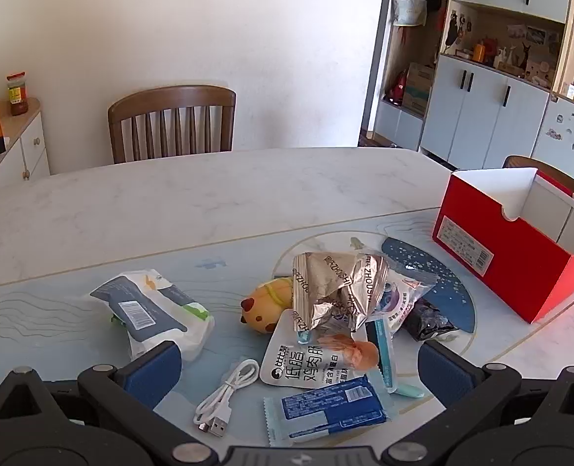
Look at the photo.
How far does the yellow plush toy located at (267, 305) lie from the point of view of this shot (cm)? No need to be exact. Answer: 33 centimeters
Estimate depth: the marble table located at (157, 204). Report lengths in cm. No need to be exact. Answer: 54 centimeters
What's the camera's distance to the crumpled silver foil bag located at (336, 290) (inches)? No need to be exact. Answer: 12 inches
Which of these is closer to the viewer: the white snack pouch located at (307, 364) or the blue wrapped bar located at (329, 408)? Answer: the blue wrapped bar
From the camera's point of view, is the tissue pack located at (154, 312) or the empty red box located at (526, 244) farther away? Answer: the empty red box
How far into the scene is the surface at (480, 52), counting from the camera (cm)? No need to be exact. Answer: 225 centimeters
